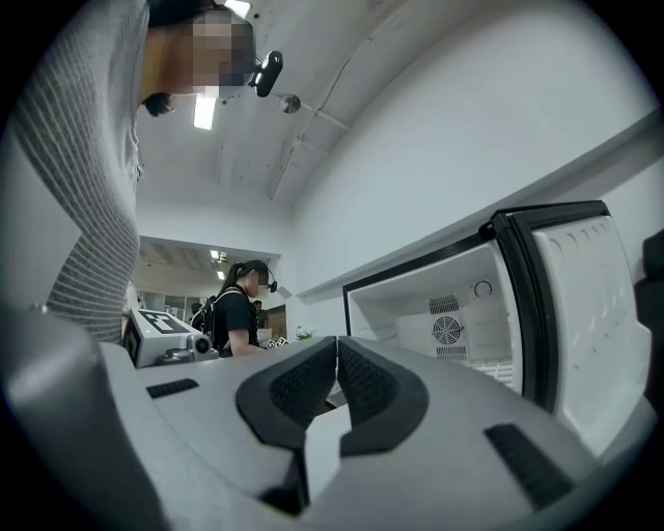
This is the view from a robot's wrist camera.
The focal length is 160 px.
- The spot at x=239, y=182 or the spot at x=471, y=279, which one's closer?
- Pretty sure it's the spot at x=471, y=279.
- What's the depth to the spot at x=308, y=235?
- 7.0ft, roughly.
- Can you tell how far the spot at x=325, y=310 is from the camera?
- Roughly 6.0ft.
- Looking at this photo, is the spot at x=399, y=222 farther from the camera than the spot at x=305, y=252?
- no
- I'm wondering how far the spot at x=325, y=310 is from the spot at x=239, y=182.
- Close to 8.8ft.
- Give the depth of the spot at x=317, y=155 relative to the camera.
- 6.5ft.
